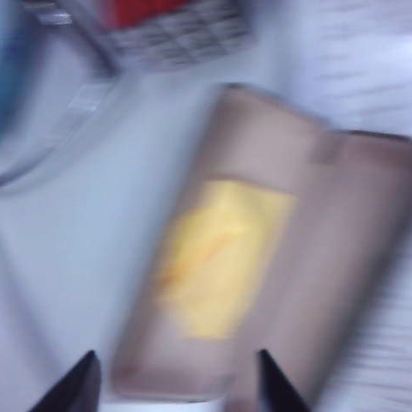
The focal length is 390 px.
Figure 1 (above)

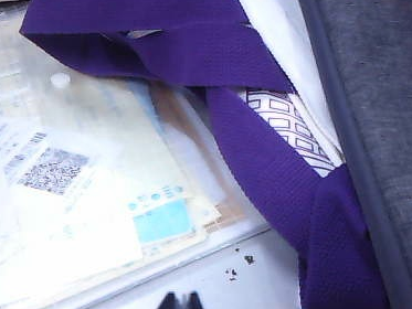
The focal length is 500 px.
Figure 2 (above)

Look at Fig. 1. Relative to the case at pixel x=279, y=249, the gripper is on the left.
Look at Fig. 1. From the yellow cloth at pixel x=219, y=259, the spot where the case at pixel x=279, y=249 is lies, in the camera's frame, 3.2 cm to the right, 0.6 cm up and 0.3 cm back.
